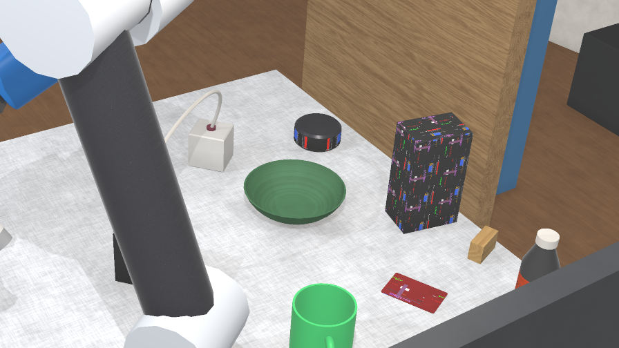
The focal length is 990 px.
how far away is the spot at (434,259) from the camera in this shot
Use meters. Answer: 1.54 m
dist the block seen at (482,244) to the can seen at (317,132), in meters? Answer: 0.39 m
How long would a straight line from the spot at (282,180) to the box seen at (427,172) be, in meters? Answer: 0.26 m
